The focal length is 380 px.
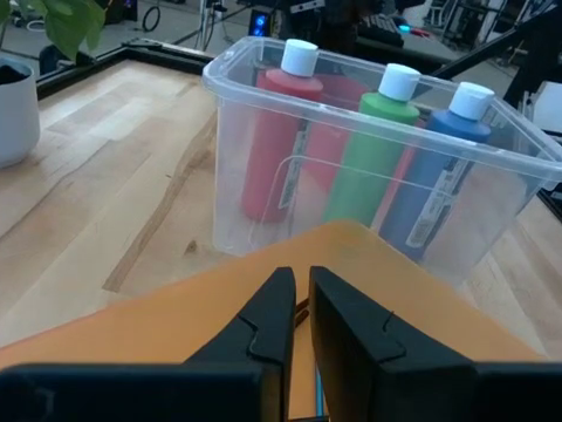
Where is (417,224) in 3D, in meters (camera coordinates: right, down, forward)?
(0.099, 0.010, 0.279)

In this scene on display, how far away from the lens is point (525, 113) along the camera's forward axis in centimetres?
68.2

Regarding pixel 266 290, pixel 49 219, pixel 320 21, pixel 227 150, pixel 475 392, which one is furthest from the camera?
pixel 320 21

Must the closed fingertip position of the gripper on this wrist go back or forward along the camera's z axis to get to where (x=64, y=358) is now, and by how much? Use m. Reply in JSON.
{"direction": "forward", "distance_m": 0.047}

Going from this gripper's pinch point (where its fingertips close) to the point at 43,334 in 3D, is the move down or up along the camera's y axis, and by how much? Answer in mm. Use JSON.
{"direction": "down", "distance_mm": 34}

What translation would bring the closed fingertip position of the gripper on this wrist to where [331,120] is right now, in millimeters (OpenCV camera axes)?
(24, -74, 119)

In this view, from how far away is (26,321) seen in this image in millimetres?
236

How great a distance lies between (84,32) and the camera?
0.313 meters

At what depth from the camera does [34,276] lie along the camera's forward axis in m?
0.267

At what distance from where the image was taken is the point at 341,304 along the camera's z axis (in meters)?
0.081

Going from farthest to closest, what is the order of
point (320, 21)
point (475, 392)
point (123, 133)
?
point (320, 21) → point (123, 133) → point (475, 392)

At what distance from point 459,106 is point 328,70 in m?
0.136

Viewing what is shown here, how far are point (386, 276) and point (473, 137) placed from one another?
0.475 feet

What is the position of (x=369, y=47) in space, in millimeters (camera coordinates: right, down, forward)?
(256, -475, 1111)

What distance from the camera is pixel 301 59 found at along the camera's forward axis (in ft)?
0.974

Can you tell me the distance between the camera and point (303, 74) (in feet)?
1.000

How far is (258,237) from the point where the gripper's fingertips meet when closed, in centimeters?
20.4

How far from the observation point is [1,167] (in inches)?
14.10

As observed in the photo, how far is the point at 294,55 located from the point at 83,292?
0.236 meters

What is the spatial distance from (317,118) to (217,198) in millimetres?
109

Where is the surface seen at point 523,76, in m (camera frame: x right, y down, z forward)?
(0.427, -0.236, 0.678)

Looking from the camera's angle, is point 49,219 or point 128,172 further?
point 128,172

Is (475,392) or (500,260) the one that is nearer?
(475,392)

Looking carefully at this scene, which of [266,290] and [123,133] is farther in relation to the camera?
[123,133]

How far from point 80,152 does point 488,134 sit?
404 millimetres

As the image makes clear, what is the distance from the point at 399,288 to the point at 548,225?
38.6 centimetres

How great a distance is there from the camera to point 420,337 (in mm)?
66
